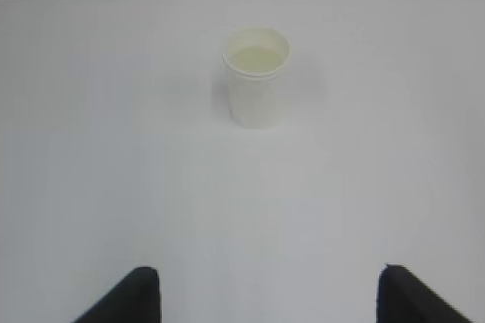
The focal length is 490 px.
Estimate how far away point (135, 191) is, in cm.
46.7
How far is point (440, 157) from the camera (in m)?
0.500
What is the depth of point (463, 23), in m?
0.646
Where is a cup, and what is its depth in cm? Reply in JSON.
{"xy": [256, 54], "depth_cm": 50.0}
